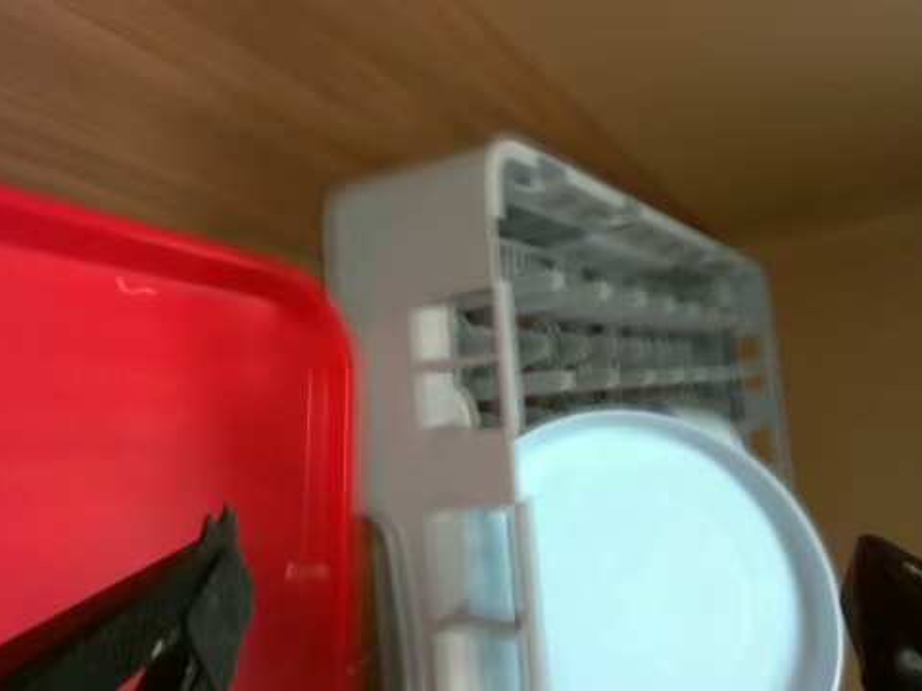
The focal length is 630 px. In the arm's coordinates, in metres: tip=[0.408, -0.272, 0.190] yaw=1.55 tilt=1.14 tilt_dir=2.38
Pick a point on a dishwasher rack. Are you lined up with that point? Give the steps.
Dishwasher rack: at (538, 300)
Where the gripper would land, going straight down: (33, 536)
Gap right in the image ≈ 0.222 m
Gap up in the image ≈ 0.144 m
Image right, in the arm's axes = (cos(yaw), sin(yaw)) = (cos(1.55), sin(1.55)) = (0.021, 1.000)
Image up, in the arm's axes = (-sin(yaw), cos(yaw)) = (-1.000, 0.021)
Move = gap right × image right + gap up × image up = 0.222 × (0.021, 1.000) + 0.144 × (-1.000, 0.021) = (-0.139, 0.225) m
New position = tip + move = (0.408, -0.272) + (-0.139, 0.225) = (0.269, -0.047) m
Distance to move = √((-0.139)² + 0.225²) = 0.264 m
Lined up (within 0.02 m)? 0.264 ≥ 0.02, so no
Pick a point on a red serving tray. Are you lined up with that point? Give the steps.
Red serving tray: at (143, 357)
Where the gripper would land, going straight down: (33, 536)
Gap right in the image ≈ 0.023 m
Gap up in the image ≈ 0.066 m
Image right, in the arm's axes = (cos(yaw), sin(yaw)) = (cos(1.55), sin(1.55)) = (0.021, 1.000)
Image up, in the arm's axes = (-sin(yaw), cos(yaw)) = (-1.000, 0.021)
Move = gap right × image right + gap up × image up = 0.023 × (0.021, 1.000) + 0.066 × (-1.000, 0.021) = (-0.066, 0.024) m
New position = tip + move = (0.408, -0.272) + (-0.066, 0.024) = (0.342, -0.248) m
Distance to move = √((-0.066)² + 0.024²) = 0.070 m
Lined up (within 0.02 m)? 0.070 ≥ 0.02, so no
